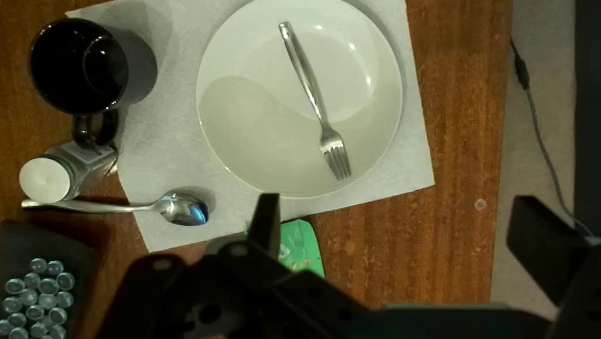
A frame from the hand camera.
1. If I'm looking through this camera, how far away is the mat @ (x=169, y=139) (cm)? Reply in plain English.
The mat @ (x=169, y=139) has a depth from the camera of 47.8 cm.
2. I need to know: is the spoon @ (x=181, y=208) over 100 cm from the camera? Yes or no?
No.
3. Tell me the distance from the viewpoint to pixel (x=43, y=318). Use cm. Reply in plain English.
Seen from the camera, pixel (x=43, y=318) lies at a depth of 50.9 cm.
